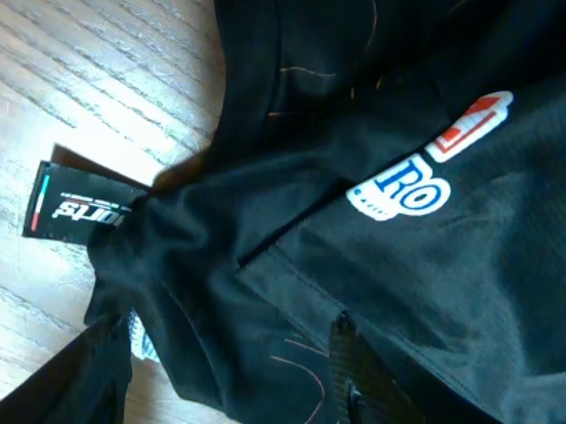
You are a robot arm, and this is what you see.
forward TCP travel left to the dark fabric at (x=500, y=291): 4.7 cm
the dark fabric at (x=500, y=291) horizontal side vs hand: right
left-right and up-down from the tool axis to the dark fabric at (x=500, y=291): 9.2 cm to the right, then 2.8 cm down
